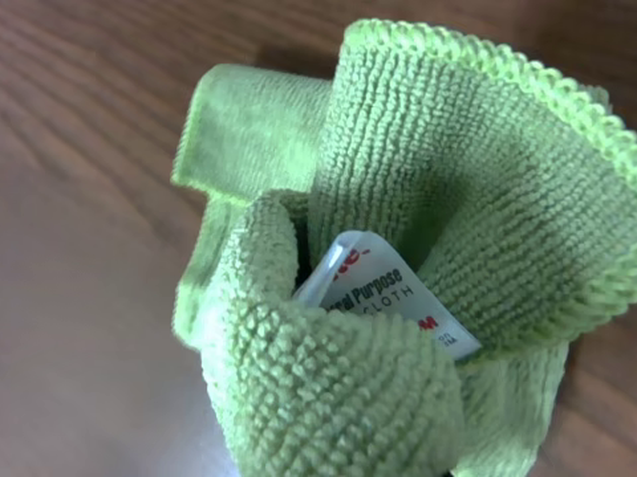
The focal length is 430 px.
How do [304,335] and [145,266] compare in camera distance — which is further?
[145,266]

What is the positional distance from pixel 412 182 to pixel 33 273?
0.789ft

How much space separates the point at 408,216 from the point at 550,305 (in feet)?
0.113

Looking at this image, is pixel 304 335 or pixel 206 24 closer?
pixel 304 335

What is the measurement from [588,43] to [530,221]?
0.090 meters

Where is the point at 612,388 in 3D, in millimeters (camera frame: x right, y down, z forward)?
(95, 49, 133)

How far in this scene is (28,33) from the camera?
24.6 centimetres

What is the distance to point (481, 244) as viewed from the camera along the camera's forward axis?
0.292 ft

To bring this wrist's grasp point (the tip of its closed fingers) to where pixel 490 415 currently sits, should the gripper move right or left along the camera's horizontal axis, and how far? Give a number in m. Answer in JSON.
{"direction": "right", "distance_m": 0.042}

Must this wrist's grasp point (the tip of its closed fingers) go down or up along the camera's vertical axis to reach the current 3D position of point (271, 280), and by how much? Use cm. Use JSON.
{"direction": "up", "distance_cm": 2.7}

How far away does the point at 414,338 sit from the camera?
7.3 cm

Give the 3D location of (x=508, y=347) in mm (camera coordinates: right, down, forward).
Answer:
(40, 23, 87)

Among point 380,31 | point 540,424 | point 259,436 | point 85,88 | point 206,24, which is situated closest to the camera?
point 259,436

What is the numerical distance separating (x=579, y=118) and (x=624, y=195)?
17 millimetres

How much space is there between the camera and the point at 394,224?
3.81 inches

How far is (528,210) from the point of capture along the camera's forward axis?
0.275 feet

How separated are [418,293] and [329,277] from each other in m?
0.019

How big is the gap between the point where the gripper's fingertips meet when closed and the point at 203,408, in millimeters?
130

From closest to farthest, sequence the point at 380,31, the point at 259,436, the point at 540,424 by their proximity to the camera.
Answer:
the point at 259,436, the point at 380,31, the point at 540,424

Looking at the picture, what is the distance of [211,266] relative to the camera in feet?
0.571

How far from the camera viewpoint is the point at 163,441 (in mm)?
214

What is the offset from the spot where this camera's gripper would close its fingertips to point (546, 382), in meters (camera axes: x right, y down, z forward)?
(0.066, 0.011, 0.036)

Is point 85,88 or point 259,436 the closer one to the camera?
point 259,436

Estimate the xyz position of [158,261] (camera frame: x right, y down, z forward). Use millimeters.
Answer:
(-76, 11, 211)

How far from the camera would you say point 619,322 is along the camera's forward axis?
131 millimetres

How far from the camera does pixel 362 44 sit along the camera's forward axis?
8.8 cm
